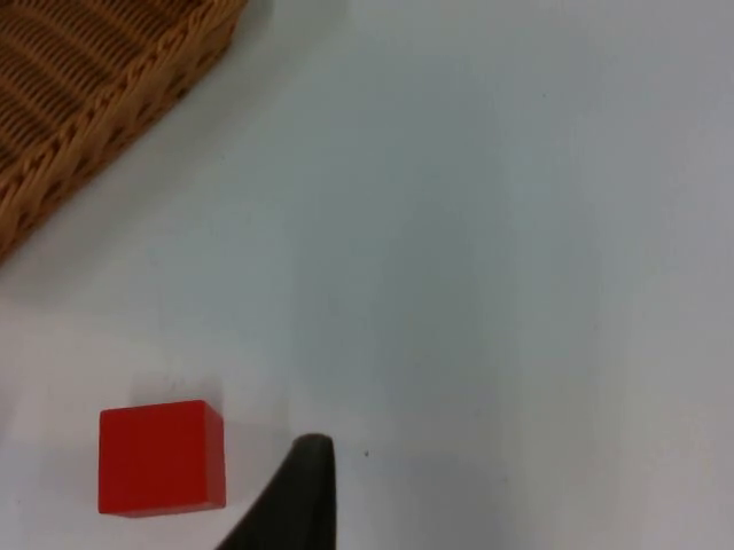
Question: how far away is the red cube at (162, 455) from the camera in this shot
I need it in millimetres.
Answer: 324

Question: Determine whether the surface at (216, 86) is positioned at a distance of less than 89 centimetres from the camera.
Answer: yes

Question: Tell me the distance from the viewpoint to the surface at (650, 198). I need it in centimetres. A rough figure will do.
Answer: 43

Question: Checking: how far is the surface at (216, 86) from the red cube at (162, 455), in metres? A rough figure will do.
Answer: 0.25

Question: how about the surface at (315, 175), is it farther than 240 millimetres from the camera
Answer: yes

